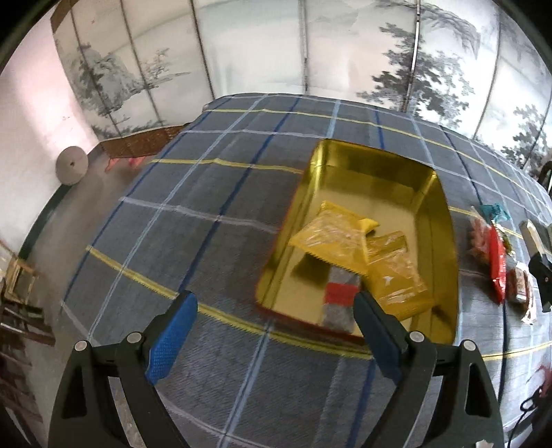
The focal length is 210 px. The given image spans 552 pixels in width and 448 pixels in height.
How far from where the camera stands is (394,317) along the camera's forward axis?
76 millimetres

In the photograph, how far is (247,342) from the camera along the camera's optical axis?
0.17 metres

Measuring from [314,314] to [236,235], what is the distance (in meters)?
0.12

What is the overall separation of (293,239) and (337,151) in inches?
6.39

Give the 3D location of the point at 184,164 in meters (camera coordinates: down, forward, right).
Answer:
(-0.107, 0.345, -0.163)

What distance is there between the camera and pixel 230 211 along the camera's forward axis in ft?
0.87

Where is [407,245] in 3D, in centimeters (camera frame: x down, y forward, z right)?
(2.2, 19.9, 14.3)

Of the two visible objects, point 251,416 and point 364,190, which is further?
point 364,190

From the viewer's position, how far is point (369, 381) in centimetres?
13.5

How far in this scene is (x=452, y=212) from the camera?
239mm

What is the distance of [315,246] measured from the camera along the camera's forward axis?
18.3 centimetres

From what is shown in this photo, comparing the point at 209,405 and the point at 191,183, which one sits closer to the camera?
the point at 209,405

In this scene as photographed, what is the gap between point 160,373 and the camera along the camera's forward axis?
0.06 metres

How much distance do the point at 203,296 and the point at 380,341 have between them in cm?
17.5

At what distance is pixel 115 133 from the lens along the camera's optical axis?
1.30 meters

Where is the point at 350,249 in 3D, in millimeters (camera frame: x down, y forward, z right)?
(22, 178, 66)

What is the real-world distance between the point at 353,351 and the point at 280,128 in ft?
1.27

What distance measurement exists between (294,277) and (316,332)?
6.6 centimetres

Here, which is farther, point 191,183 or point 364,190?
point 191,183

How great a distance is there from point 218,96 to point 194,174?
91.1 cm

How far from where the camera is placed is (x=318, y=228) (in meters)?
0.19

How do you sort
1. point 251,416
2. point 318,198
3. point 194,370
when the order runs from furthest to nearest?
point 318,198 > point 194,370 > point 251,416

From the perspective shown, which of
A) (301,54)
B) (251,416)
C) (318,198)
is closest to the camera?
(251,416)
